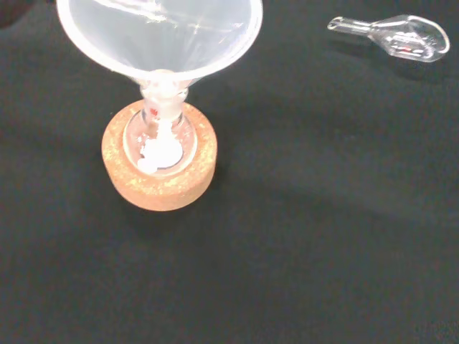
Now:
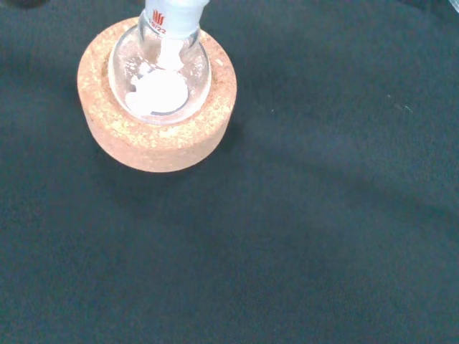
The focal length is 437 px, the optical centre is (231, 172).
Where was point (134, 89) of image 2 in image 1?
[143, 156]
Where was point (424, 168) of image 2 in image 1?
[369, 183]
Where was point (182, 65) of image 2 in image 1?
[175, 135]
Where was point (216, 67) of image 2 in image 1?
[200, 129]
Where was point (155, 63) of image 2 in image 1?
[155, 138]
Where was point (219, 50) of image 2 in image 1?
[201, 117]
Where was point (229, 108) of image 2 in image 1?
[212, 159]
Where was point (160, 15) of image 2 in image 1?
[154, 110]
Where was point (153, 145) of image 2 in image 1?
[161, 193]
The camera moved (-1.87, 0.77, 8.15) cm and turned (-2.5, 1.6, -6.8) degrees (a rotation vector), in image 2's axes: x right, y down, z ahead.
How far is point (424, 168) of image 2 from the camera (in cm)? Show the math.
Same point in image 1: (369, 183)
Lens distortion: small
With the camera's turn undone = (369, 183) rotated by (2.5, -1.6, 6.8) degrees = (354, 179)
Parallax in x = 354 − 424 = -70 px
Pixels from centre = 354 − 231 = 123 px
Depth = (focal length × move right − pixels from centre × move ahead) / parallax = (437 × (-1.87) − 123 × 8.15) / (-70) = (-817.19 − 1002.45) / (-70) = -1819.64 / (-70) = 26.0 cm
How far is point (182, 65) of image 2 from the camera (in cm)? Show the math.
Same point in image 1: (175, 135)
Lens distortion: small
With the camera's turn undone = (175, 135) rotated by (2.5, -1.6, 6.8) degrees = (168, 108)
Parallax in y = 108 − 65 = 43 px
Pixels from centre = 108 − 172 = -64 px
Depth = (focal length × move down − pixels from centre × move ahead) / parallax = (437 × 0.77 − (-64) × 8.15) / 43 = (336.49 − (-521.6)) / 43 = 858.09 / 43 = 20.0 cm
